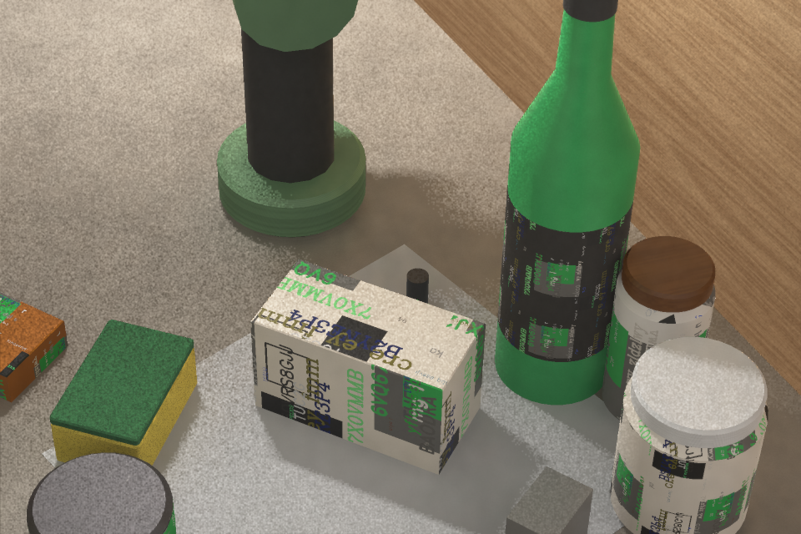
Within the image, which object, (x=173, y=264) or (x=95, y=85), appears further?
(x=95, y=85)

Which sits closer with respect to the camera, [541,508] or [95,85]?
[541,508]

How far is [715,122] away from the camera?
1495 millimetres

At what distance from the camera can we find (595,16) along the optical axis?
99.2 centimetres

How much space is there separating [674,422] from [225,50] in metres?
0.58

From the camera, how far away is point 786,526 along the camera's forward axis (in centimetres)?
110.4

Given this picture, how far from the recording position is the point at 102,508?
41.75 inches

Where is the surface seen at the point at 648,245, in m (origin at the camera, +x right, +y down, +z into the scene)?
(0.150, -0.013, 1.105)

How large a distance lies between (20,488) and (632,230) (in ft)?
1.53

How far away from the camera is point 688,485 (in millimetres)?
1040

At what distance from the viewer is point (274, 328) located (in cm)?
111.0

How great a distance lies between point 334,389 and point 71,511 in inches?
6.91

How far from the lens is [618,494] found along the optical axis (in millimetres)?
1089

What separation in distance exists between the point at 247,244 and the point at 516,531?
331mm

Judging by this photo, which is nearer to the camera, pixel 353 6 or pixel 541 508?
pixel 541 508

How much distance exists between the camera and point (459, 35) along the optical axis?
6.090 feet

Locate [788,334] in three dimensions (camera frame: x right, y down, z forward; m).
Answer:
(0.320, 0.055, 1.504)
